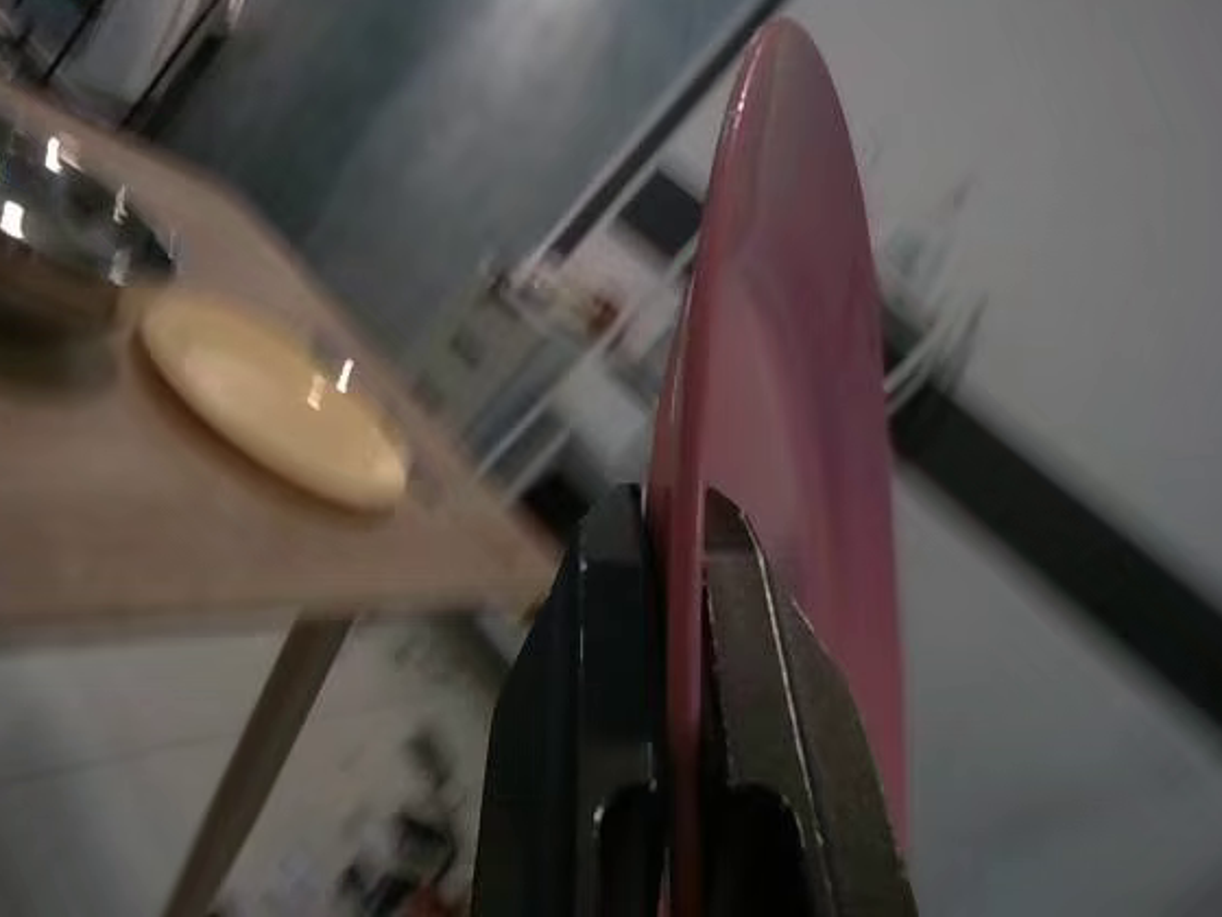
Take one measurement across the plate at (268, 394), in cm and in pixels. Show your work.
Real span ≈ 20.4 cm
Edges: (140, 330), (407, 464)
Span in the image = √((407 − 140)² + (464 − 330)²) = 299 px
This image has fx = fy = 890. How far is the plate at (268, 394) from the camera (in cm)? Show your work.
Distance from the camera = focal length × real span ÷ span in the image = 890 × 20.4 ÷ 299 = 60.7 cm
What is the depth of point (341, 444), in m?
0.585
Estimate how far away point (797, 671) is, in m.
0.074
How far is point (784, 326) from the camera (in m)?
0.175
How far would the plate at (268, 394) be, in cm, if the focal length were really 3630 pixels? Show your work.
Distance from the camera = focal length × real span ÷ span in the image = 3630 × 20.4 ÷ 299 = 247.7 cm
